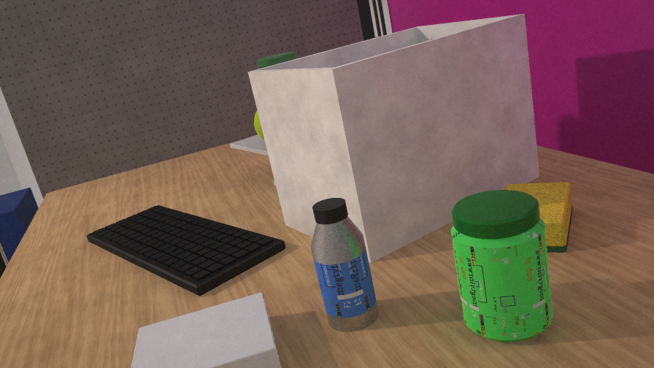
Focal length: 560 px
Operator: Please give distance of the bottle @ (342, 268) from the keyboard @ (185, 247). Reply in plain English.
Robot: The actual distance between the bottle @ (342, 268) and the keyboard @ (185, 247) is close to 0.33 meters.
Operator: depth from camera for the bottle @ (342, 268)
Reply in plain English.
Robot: The camera sees the bottle @ (342, 268) at a depth of 0.49 meters.
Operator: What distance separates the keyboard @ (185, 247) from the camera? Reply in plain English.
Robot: By my estimate, the keyboard @ (185, 247) is 0.75 meters from the camera.
